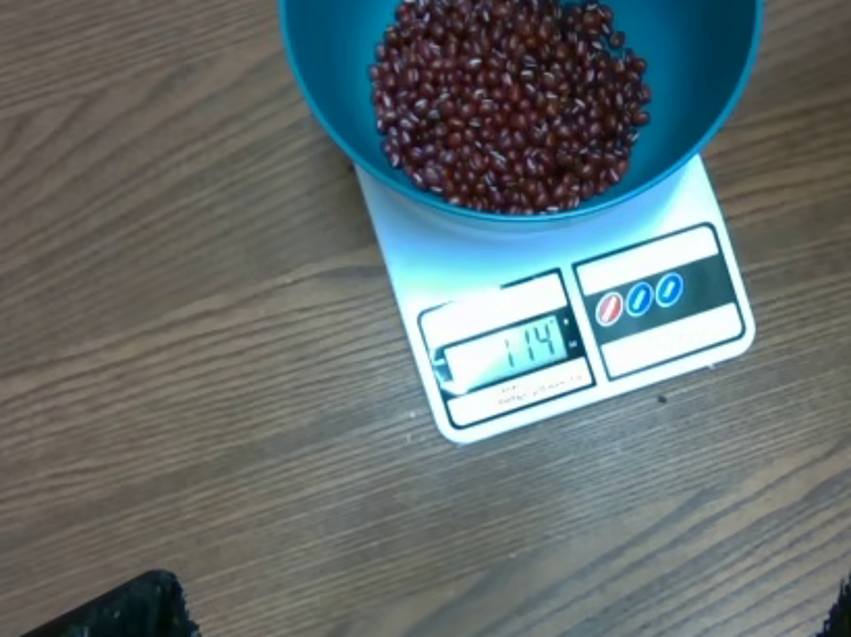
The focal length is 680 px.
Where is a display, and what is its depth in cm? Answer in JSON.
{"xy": [511, 351], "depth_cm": 30.3}
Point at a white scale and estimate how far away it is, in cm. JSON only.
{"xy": [563, 312], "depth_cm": 30.4}
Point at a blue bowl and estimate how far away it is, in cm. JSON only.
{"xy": [692, 36], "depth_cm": 27.6}
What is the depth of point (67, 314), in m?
0.319
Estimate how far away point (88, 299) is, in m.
0.320
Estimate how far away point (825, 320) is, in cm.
32.5
